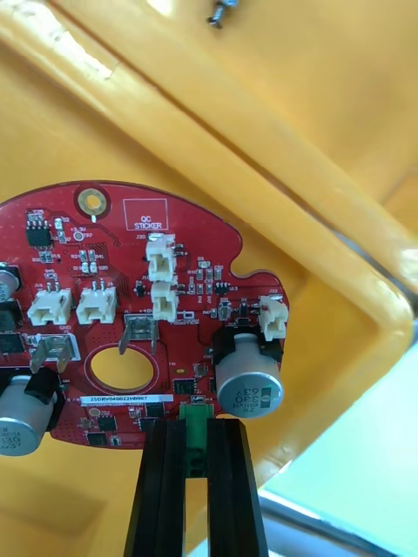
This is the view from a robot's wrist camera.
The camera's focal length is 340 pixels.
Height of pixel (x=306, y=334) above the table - 34mm
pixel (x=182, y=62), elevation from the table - 61mm
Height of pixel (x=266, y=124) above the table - 62mm
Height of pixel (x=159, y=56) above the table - 61mm
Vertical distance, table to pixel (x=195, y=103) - 61mm
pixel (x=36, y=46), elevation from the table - 61mm
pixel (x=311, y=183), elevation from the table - 62mm
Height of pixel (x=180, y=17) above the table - 0mm
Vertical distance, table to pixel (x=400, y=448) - 0mm
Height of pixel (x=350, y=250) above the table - 63mm
